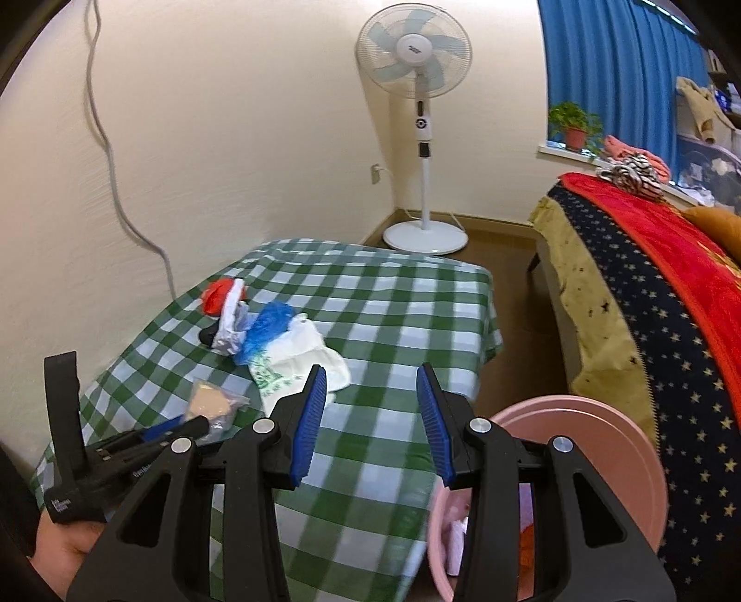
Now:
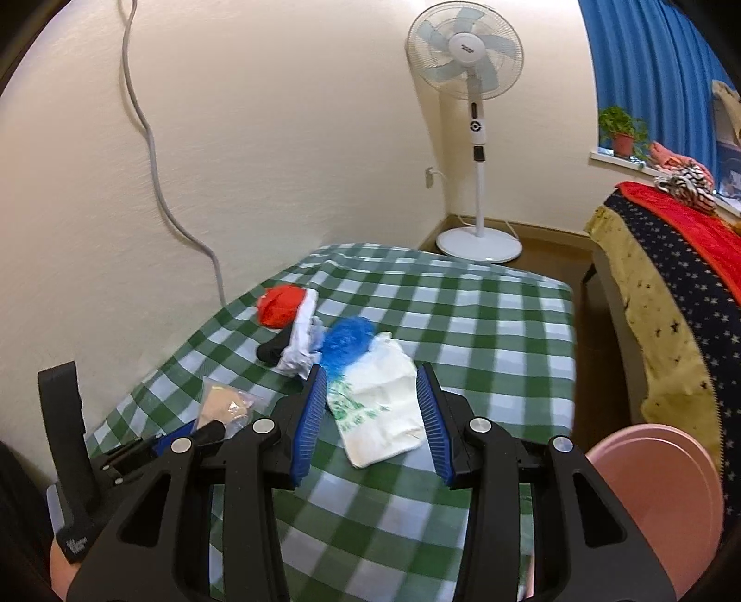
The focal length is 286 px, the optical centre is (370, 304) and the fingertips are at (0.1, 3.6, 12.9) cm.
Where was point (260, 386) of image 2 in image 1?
[202, 365]
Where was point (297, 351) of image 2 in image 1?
[224, 329]
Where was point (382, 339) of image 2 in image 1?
[298, 319]
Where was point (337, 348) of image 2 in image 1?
[260, 328]
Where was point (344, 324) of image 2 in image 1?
[267, 308]
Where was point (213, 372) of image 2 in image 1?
[164, 355]
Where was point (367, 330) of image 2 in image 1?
[285, 312]
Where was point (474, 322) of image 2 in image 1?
[388, 304]
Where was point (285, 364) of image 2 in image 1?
[217, 342]
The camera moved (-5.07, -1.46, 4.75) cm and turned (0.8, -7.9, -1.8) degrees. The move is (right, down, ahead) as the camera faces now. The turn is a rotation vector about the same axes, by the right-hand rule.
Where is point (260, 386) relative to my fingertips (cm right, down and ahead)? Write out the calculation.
In image 1: (202, 365)
Lens distortion: significant, but it mostly cancels in the depth
Corrected for the turn = (202, 365) rotated by (-0.8, 7.9, 1.8) degrees = (249, 361)
Parallax in y = 361 - 386 = -25 px
Pixels from centre = 361 - 304 = 57 px
Depth = (focal length · move down - pixels from centre · move ahead) / parallax = (286 · (-1.46) - 57 · 4.75) / (-25) = (-417.56 - 270.75) / (-25) = -688.31 / (-25) = 27.5 cm
Right of the camera ≈ -11.6 cm
Down from the camera ≈ 8.7 cm
Offset = (right, down, depth) - fingertips = (-11.6, 8.7, 27.5) - (0.1, 3.6, 12.9) = (-11.7, 5.1, 14.6) cm
Between the fingers? no
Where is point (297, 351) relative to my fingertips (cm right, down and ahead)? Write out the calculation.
In image 1: (224, 329)
Lens distortion: too large to triangulate
Estimated depth ≈ 23.7 cm
Right of the camera ≈ -6.3 cm
Down from the camera ≈ 4.0 cm
Offset = (right, down, depth) - fingertips = (-6.3, 4.0, 23.7) - (0.1, 3.6, 12.9) = (-6.4, 0.4, 10.8) cm
Between the fingers? no
